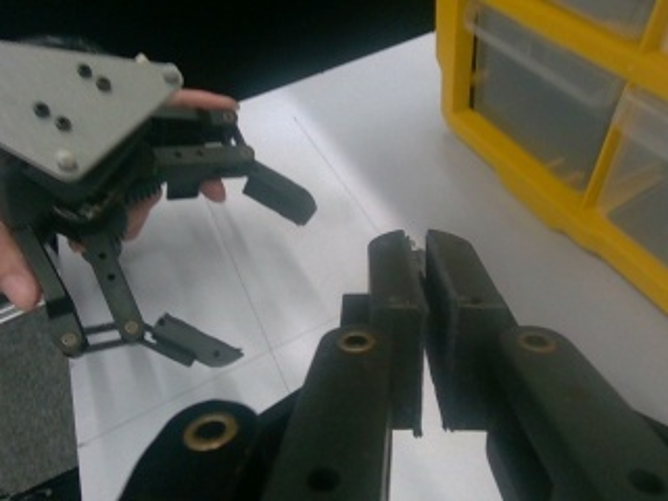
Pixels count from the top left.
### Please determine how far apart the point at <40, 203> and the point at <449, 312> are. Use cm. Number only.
18.0

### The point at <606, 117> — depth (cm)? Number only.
20.7

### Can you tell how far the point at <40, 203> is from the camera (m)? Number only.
0.191

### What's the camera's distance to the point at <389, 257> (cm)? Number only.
9.7

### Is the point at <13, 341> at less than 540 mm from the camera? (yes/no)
No.

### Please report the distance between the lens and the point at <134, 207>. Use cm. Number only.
23.4

